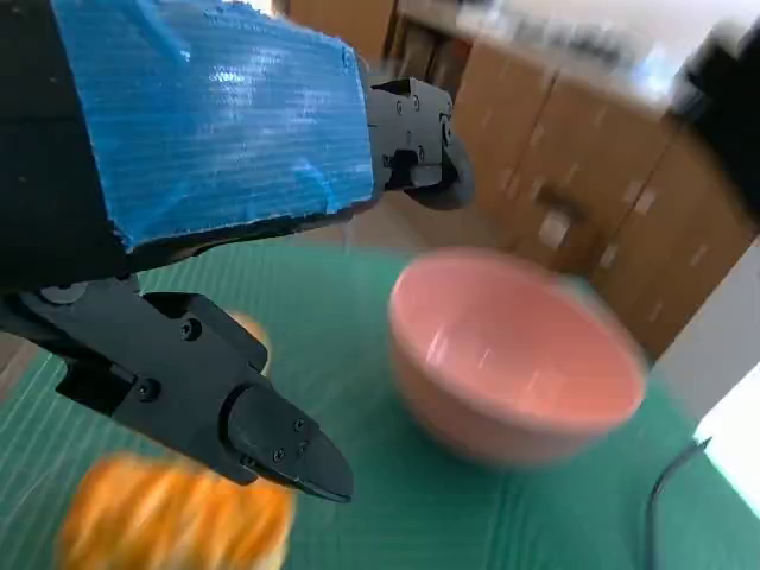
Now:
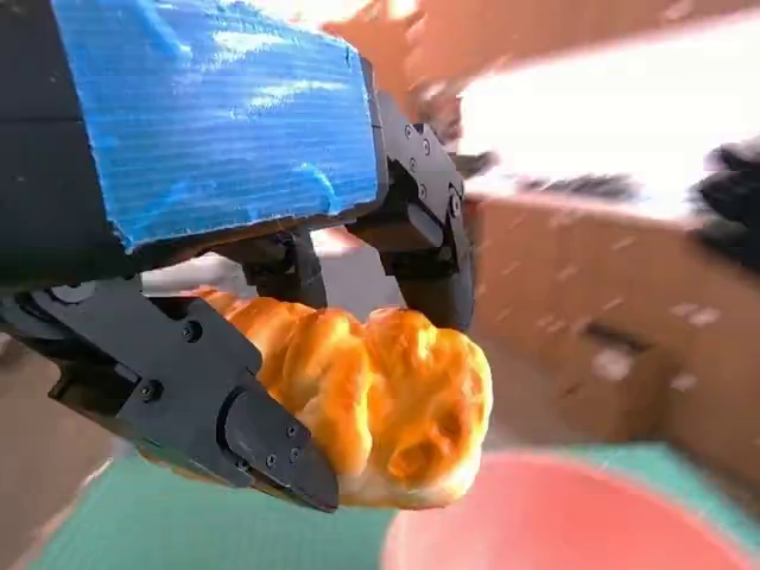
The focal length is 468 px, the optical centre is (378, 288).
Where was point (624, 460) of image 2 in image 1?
[554, 287]
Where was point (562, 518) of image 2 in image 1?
[510, 305]
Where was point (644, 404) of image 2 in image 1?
[569, 267]
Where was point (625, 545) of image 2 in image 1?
[549, 326]
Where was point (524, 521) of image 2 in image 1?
[483, 303]
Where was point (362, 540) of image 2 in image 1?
[352, 306]
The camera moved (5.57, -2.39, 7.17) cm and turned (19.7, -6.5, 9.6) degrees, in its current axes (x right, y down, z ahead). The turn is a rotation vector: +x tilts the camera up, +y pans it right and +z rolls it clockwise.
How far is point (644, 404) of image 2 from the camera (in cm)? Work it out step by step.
Same point in image 1: (569, 267)
Lens distortion: small
With the camera's turn undone = (569, 267) rotated by (-19.7, 6.5, -9.6) degrees = (650, 395)
Shift in y = 395 - 404 = -9 px, too small to triangulate
Estimated depth: about 172.2 cm
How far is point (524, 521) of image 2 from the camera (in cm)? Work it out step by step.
Same point in image 1: (483, 303)
Lens distortion: small
With the camera's turn undone = (483, 303) rotated by (-19.7, 6.5, -9.6) degrees = (566, 450)
Shift in y = 450 - 521 = -71 px
Pixels from centre = 450 - 288 = 162 px
Depth = (focal length * move down - pixels from centre * move ahead) / shift = (468 * (-2.39) - 162 * 7.17) / (-71) = (-1118.52 - 1161.54) / (-71) = -2280.06 / (-71) = 32.1 cm
